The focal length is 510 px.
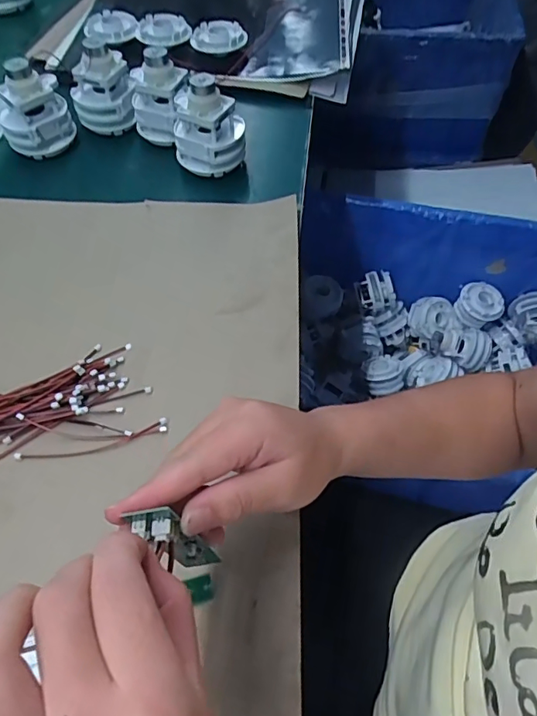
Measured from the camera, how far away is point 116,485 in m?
0.352

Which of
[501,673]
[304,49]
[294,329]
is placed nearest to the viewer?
[501,673]

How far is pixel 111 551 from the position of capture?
180 mm

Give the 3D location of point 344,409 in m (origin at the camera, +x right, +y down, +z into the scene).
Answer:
(0.048, 0.032, 0.319)

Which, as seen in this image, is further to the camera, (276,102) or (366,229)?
(366,229)

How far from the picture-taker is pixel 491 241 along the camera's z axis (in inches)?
29.54

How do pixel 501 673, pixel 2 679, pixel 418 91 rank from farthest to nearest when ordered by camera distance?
pixel 418 91 > pixel 501 673 > pixel 2 679

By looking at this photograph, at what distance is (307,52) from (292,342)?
41.1 centimetres

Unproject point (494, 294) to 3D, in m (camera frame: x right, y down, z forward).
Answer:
(0.355, -0.101, 0.798)

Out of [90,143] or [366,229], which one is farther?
[366,229]

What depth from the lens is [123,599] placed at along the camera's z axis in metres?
0.166

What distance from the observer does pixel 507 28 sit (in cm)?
100.1

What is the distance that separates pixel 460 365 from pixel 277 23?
21.56 inches

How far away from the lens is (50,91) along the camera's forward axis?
0.500 meters

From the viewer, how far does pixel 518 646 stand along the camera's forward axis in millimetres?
230

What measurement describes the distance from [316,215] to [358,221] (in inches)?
2.57

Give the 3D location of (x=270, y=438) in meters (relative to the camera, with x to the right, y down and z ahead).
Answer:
(0.001, 0.039, 0.244)

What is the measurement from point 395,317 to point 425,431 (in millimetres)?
544

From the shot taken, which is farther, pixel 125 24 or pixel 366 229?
pixel 366 229

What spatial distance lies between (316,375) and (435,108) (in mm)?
684

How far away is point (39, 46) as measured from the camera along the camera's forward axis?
0.698 meters

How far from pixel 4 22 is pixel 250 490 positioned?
32.34 inches

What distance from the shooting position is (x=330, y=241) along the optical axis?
0.804 m
